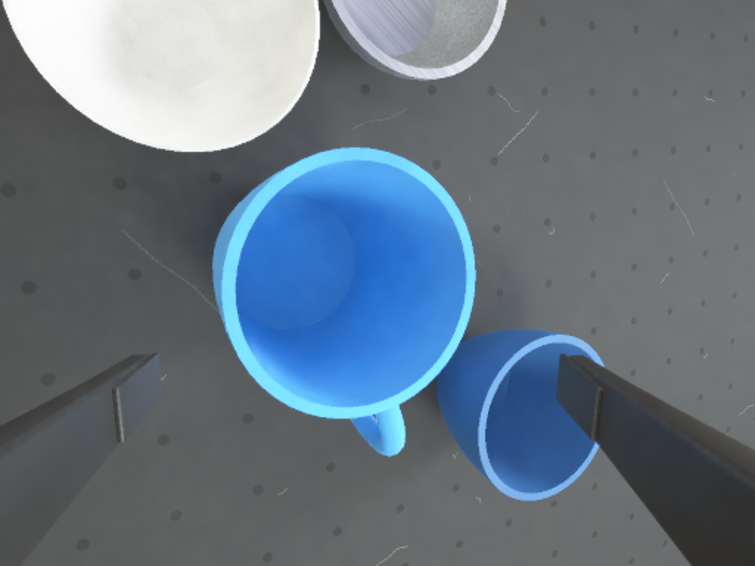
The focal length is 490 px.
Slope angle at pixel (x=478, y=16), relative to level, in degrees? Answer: 71
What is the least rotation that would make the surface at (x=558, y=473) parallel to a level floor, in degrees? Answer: 87
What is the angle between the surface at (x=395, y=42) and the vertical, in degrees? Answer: 90
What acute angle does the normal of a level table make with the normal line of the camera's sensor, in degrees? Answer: 26
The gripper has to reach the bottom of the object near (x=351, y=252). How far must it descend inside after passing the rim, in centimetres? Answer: 9
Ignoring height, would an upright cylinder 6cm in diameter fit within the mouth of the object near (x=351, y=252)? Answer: yep
